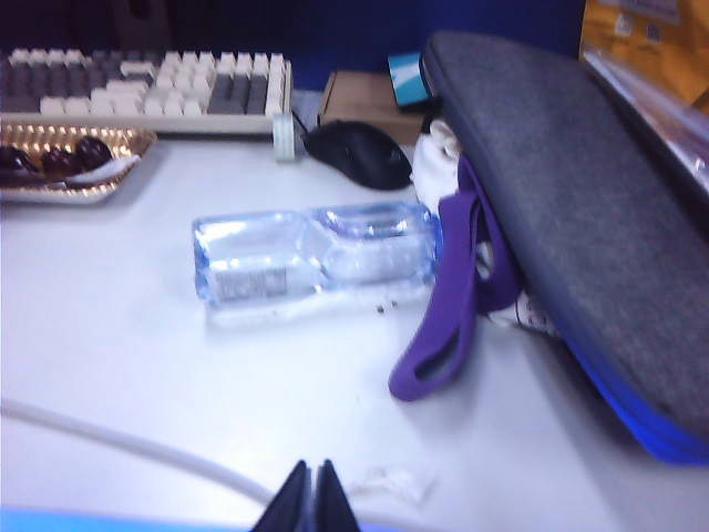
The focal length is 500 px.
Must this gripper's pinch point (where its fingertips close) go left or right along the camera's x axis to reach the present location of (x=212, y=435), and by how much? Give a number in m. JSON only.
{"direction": "left", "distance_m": 0.064}

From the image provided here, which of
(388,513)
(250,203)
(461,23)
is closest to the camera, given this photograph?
(388,513)

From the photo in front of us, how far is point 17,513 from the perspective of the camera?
0.700ft

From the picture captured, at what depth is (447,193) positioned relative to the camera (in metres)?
0.39

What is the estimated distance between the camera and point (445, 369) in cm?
27.2

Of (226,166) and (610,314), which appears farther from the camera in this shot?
(226,166)

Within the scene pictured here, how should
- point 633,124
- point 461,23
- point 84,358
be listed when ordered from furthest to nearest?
point 461,23 → point 633,124 → point 84,358

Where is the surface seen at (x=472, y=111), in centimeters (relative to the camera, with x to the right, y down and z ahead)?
(8.3, -11.4, 37.7)

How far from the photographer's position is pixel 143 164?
487mm

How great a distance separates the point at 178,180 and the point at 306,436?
0.30 meters

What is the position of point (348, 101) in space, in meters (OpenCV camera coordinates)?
(-0.014, -0.190, 0.589)

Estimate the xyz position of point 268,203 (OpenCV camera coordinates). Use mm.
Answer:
(-81, -53, 440)

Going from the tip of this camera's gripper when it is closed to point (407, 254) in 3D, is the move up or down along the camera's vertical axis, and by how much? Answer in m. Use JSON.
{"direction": "up", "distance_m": 0.044}

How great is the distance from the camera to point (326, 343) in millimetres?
305

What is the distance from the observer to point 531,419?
26.7 centimetres

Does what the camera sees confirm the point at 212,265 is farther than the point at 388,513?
Yes

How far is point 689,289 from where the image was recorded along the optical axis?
26.0 cm

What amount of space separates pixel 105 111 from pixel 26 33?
0.29m

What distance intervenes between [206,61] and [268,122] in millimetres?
139

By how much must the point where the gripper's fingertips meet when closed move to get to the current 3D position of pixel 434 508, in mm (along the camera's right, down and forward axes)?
(42, 71, 130)

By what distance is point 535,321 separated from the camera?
31.0cm

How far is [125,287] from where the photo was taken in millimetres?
338

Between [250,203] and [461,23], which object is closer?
[250,203]

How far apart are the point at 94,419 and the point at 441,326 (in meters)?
0.19

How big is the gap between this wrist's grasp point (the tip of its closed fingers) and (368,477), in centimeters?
15.3

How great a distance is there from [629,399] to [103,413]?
248 millimetres

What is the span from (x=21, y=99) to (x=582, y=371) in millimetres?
568
